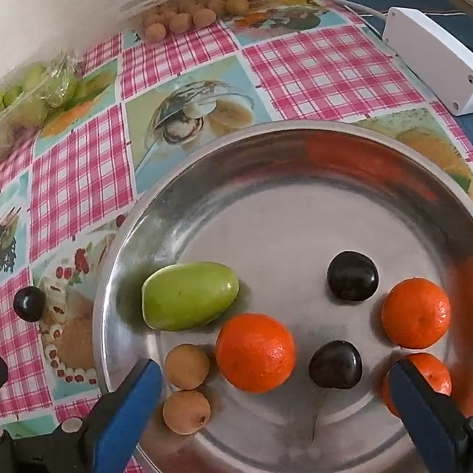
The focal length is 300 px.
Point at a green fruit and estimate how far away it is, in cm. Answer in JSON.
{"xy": [190, 295], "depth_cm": 14.7}
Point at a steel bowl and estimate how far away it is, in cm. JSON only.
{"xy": [303, 177], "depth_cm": 18.0}
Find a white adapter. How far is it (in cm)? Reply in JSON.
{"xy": [442, 58], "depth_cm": 16.3}
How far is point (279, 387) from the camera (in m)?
0.162
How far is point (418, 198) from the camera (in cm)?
15.8
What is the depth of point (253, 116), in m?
0.205
